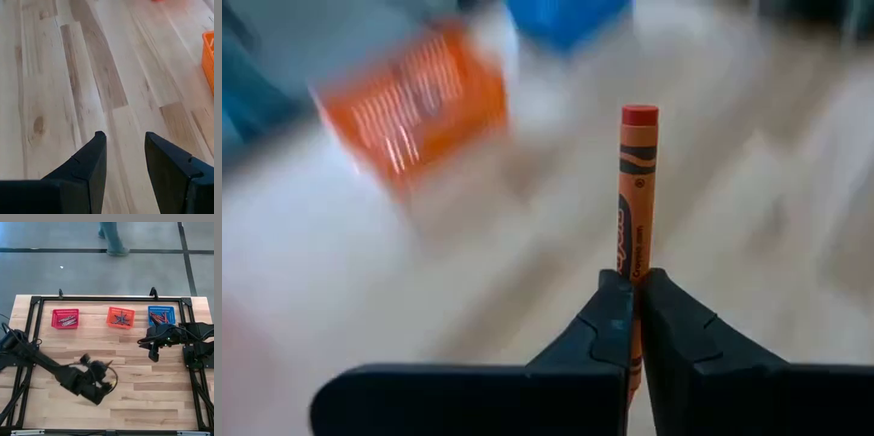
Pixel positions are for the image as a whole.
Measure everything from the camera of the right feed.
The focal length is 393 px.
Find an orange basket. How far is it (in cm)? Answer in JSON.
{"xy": [411, 106], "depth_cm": 39.8}
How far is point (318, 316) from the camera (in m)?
0.281
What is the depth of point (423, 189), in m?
0.337
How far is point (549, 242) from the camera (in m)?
0.298
